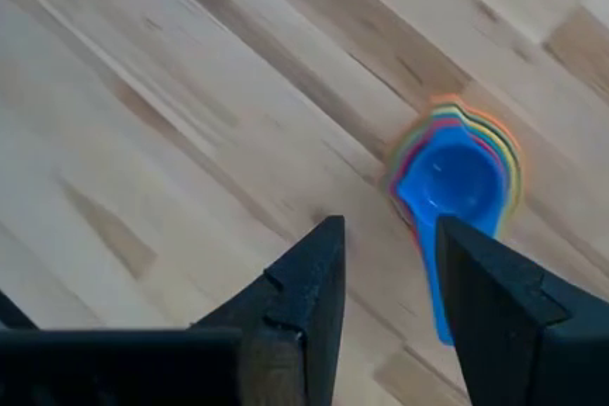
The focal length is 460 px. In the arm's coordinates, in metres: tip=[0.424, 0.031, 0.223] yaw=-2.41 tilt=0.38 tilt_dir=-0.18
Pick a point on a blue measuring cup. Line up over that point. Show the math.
Blue measuring cup: at (450, 184)
Going straight down, the gripper lands at: (436, 171)
Offset right in the image ~ 0.008 m
Offset up in the image ~ -0.007 m
Image right, in the arm's axes = (cos(yaw), sin(yaw)) = (cos(-2.41), sin(-2.41)) = (-0.744, -0.668)
Image up, in the arm's axes = (-sin(yaw), cos(yaw)) = (0.668, -0.744)
Move = offset right * image right + offset up * image up = 0.008 * (-0.744, -0.668) + (-0.007) * (0.668, -0.744) = (-0.011, 0.000) m
Goal = tip + move = (0.424, 0.031) + (-0.011, 0.000) = (0.413, 0.031) m
Distance to move = sqrt((-0.011)**2 + 0.000**2) = 0.011 m
Lined up before moving (within 0.02 m)? 0.011 < 0.02, so yes
